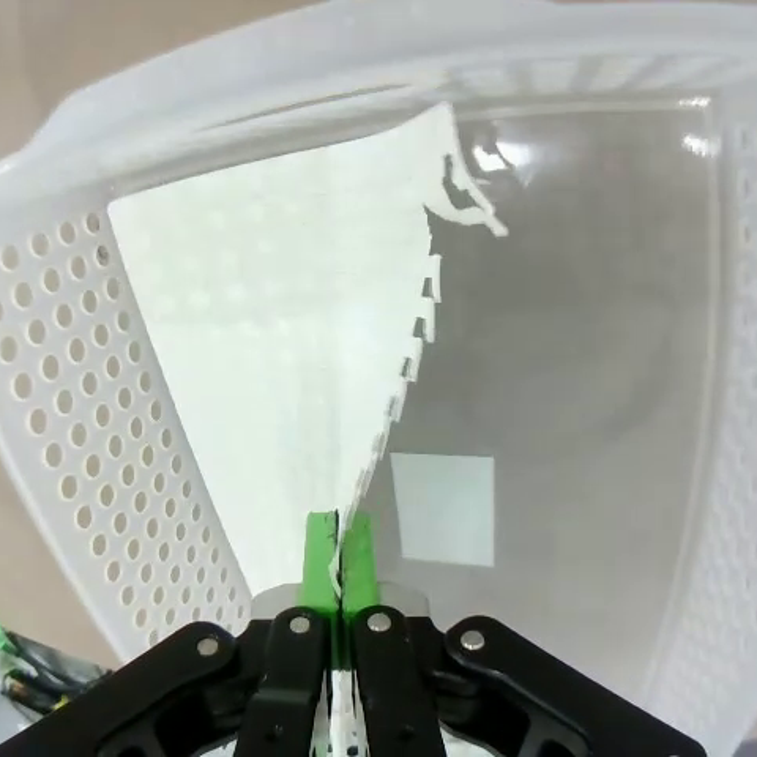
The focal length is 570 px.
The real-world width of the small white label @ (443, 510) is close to 1.4 inches.
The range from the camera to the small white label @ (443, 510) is 7.9 inches.
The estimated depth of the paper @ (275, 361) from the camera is 7.5 inches.
